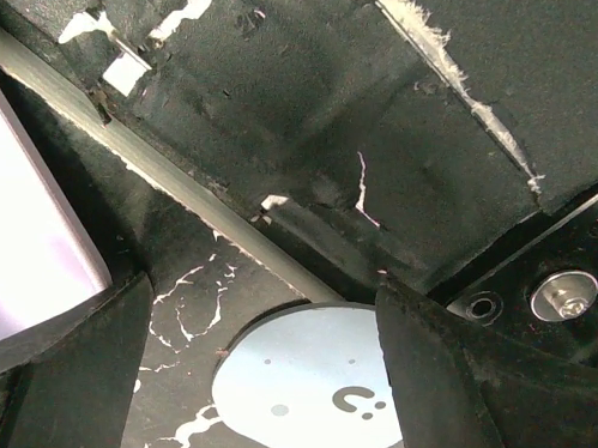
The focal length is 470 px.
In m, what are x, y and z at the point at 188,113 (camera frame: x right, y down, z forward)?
(-0.029, -0.029, 0.123)

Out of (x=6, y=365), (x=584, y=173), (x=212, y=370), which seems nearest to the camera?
(x=6, y=365)

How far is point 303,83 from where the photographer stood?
0.12m

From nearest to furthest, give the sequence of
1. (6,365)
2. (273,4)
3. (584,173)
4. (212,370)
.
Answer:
(6,365) < (273,4) < (584,173) < (212,370)

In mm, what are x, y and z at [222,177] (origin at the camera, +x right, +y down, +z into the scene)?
(-22, -13, 133)

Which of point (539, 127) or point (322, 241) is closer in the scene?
point (539, 127)

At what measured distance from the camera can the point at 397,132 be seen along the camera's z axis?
0.13 m

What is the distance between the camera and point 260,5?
0.359ft

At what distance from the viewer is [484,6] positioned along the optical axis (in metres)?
0.11

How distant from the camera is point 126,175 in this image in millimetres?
127

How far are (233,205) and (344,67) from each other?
0.162 feet

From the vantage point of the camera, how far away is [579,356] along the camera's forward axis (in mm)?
171

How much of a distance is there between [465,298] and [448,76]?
2.86 inches

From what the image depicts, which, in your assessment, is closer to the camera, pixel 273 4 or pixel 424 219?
pixel 273 4

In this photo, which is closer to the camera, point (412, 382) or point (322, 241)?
point (412, 382)

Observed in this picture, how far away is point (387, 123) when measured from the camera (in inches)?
5.02

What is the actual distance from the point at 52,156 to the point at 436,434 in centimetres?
11.6

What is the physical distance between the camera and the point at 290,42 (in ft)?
0.38

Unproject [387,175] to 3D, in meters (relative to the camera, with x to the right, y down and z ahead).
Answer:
(0.025, -0.014, 0.136)

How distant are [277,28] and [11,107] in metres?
0.07

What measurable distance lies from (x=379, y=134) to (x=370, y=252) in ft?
0.13

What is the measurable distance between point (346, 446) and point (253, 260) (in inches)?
3.82

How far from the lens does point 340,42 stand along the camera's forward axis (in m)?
0.12
